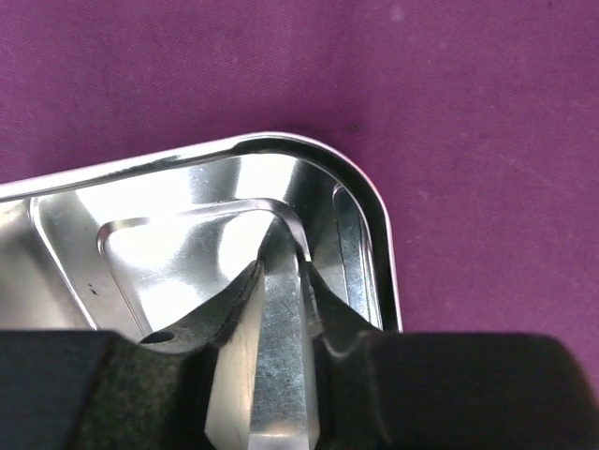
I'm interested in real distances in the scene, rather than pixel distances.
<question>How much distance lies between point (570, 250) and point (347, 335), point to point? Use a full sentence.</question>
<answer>The distance of point (570, 250) from point (347, 335) is about 10.5 centimetres.</answer>
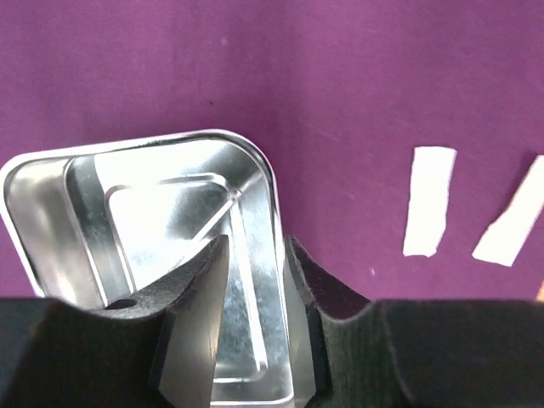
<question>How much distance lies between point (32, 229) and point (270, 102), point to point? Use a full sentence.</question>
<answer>The distance of point (32, 229) from point (270, 102) is about 17.2 centimetres.</answer>
